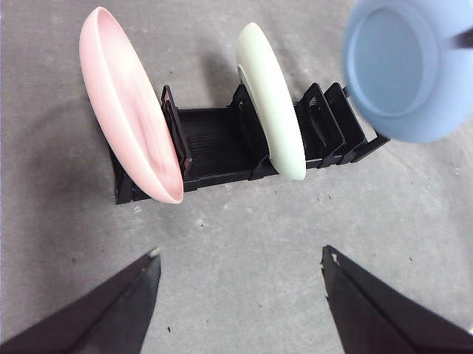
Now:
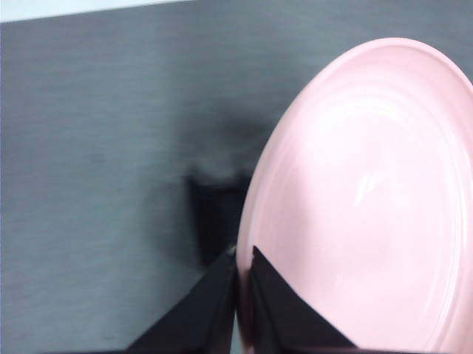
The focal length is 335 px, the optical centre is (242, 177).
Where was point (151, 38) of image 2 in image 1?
out of view
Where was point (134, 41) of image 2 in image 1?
out of view
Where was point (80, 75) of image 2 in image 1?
out of view
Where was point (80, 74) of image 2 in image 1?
out of view
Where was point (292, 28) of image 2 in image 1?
out of view
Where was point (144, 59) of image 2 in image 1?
out of view
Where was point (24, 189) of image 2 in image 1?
out of view
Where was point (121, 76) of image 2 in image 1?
out of view
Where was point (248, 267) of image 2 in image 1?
on the gripper
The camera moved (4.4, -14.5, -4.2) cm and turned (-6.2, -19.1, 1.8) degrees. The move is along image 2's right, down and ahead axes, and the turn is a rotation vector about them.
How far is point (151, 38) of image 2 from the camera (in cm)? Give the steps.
Same point in image 1: out of view, so can't triangulate
Depth by eye ≈ 58.6 cm
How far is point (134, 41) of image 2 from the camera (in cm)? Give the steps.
Same point in image 1: out of view, so can't triangulate
Depth by eye ≈ 58.1 cm
